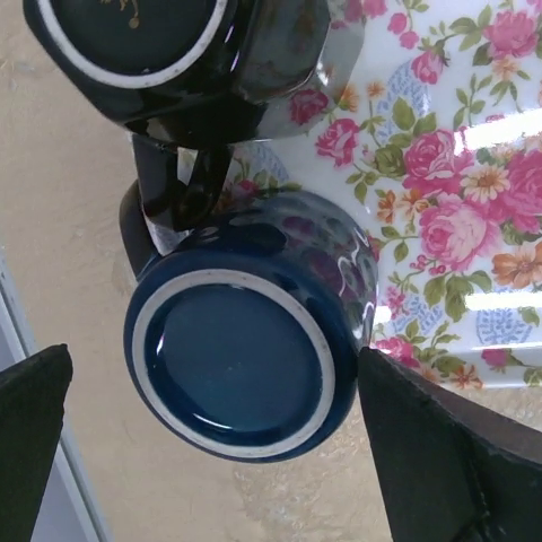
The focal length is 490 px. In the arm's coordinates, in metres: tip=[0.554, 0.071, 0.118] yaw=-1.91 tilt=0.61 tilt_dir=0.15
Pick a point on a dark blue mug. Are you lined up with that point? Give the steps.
Dark blue mug: pixel (247, 330)
Going straight down, the gripper lands at: (227, 338)
Error right in the image: about 0.006 m
Error up in the image: about 0.004 m
Image right, in the arm's axes = (cos(yaw), sin(yaw)) = (cos(-1.91), sin(-1.91)) = (-0.333, -0.943)
Image up, in the arm's axes = (-sin(yaw), cos(yaw)) = (0.943, -0.333)
Move = error right * image right + error up * image up = 0.006 * (-0.333, -0.943) + 0.004 * (0.943, -0.333) = (0.002, -0.007) m
Target = tip + move = (0.554, 0.071) + (0.002, -0.007) = (0.556, 0.064) m
Length of the move = sqrt(0.002^2 + (-0.007)^2) = 0.007 m
Lined up (within 0.02 m)? 0.007 < 0.02, so yes
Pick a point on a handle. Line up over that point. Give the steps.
Handle: pixel (177, 202)
Going straight down, the gripper lands at: (227, 338)
Error right in the image: about -0.026 m
Error up in the image: about 0.041 m
Image right, in the arm's axes = (cos(yaw), sin(yaw)) = (cos(-1.91), sin(-1.91)) = (-0.333, -0.943)
Image up, in the arm's axes = (-sin(yaw), cos(yaw)) = (0.943, -0.333)
Move = error right * image right + error up * image up = -0.026 * (-0.333, -0.943) + 0.041 * (0.943, -0.333) = (0.047, 0.011) m
Target = tip + move = (0.554, 0.071) + (0.047, 0.011) = (0.601, 0.082) m
Length of the move = sqrt(0.047^2 + 0.011^2) = 0.048 m
Lined up already (within 0.02 m)? 0.048 >= 0.02, so no
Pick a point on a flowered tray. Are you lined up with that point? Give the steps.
Flowered tray: pixel (509, 147)
Going straight down, the gripper lands at: (227, 338)
Error right in the image: about 0.090 m
Error up in the image: about 0.060 m
Image right, in the arm's axes = (cos(yaw), sin(yaw)) = (cos(-1.91), sin(-1.91)) = (-0.333, -0.943)
Image up, in the arm's axes = (-sin(yaw), cos(yaw)) = (0.943, -0.333)
Move = error right * image right + error up * image up = 0.090 * (-0.333, -0.943) + 0.060 * (0.943, -0.333) = (0.027, -0.105) m
Target = tip + move = (0.554, 0.071) + (0.027, -0.105) = (0.581, -0.034) m
Length of the move = sqrt(0.027^2 + (-0.105)^2) = 0.108 m
Lined up (within 0.02 m)? 0.108 >= 0.02, so no
